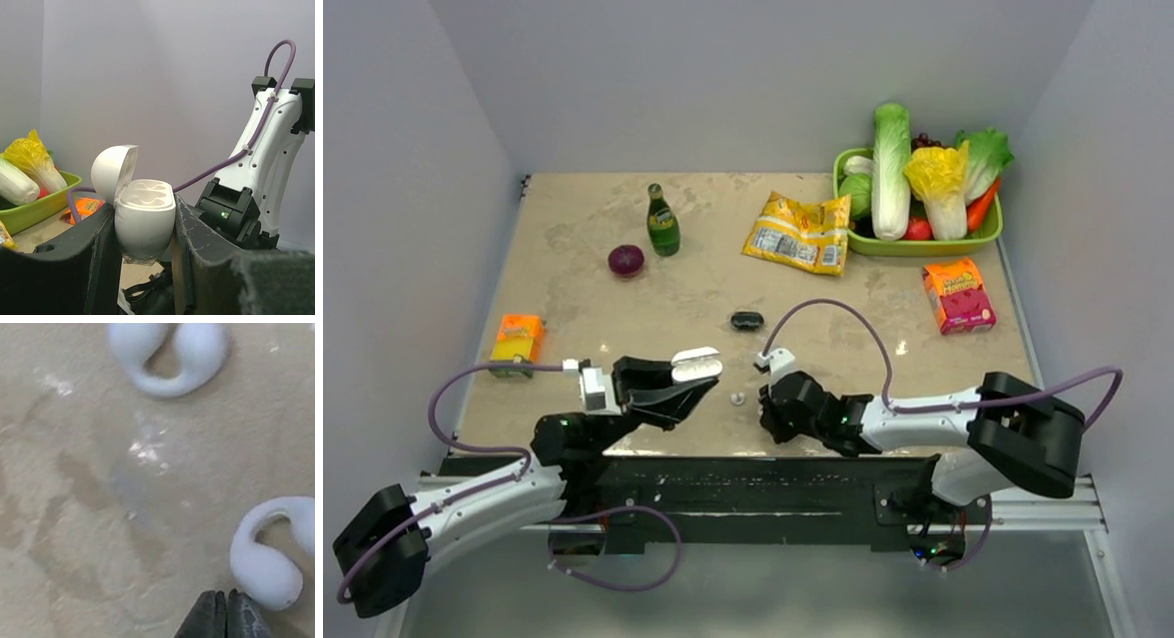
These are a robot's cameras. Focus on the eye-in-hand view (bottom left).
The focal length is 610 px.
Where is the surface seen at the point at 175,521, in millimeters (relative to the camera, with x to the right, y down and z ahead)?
(5, 11, 154)

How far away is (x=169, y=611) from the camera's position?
0.155 meters

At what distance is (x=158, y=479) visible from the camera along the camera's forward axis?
155 mm

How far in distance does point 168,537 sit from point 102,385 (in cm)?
4.2

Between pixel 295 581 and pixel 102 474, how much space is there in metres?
0.057

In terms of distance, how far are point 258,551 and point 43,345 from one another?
7.8 centimetres

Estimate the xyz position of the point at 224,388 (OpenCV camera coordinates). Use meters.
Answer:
(0.017, -0.022, 0.148)

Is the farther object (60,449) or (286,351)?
(60,449)

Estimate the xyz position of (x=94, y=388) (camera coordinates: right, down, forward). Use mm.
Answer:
(-16, -23, 161)

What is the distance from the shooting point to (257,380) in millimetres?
145

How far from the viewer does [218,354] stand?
14.1 cm

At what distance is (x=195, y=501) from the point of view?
0.152 meters

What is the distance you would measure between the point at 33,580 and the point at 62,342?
6.4 centimetres

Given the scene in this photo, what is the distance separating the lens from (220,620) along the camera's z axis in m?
0.119

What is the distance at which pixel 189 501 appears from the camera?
152mm

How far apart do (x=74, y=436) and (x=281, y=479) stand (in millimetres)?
56

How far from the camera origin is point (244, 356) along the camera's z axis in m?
0.146

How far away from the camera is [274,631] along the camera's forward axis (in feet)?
0.477

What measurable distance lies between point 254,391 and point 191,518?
0.035 m

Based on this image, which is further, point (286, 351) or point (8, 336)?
point (8, 336)

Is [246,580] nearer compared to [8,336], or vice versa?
[246,580]
